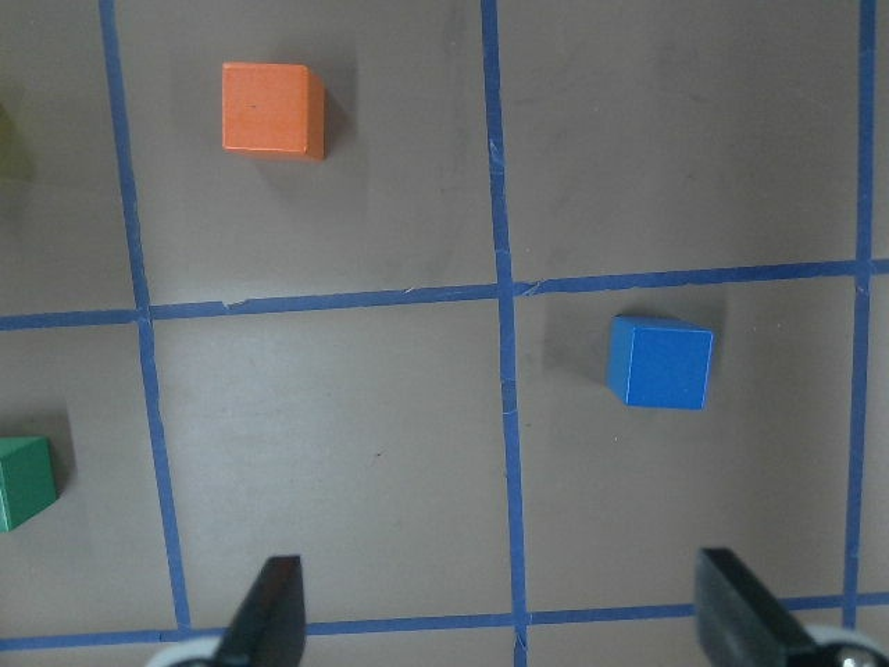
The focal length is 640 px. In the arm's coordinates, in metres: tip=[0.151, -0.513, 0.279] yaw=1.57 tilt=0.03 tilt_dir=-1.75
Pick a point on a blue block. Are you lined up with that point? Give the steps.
Blue block: pixel (659, 364)
Going straight down, the gripper lands at: (477, 382)
Offset right in the image ≈ 0.108 m
Offset up in the image ≈ 0.018 m
Image right, in the arm's axes = (cos(yaw), sin(yaw)) = (cos(1.57), sin(1.57)) = (0.001, 1.000)
Image up, in the arm's axes = (-sin(yaw), cos(yaw)) = (-1.000, 0.001)
Move = offset right × image right + offset up × image up = 0.108 × (0.001, 1.000) + 0.018 × (-1.000, 0.001) = (-0.018, 0.108) m
Goal = tip + move = (0.151, -0.513) + (-0.018, 0.108) = (0.133, -0.405) m
Length of the move = √((-0.018)² + 0.108²) = 0.109 m
Lined up (within 0.02 m)? 0.109 ≥ 0.02, so no
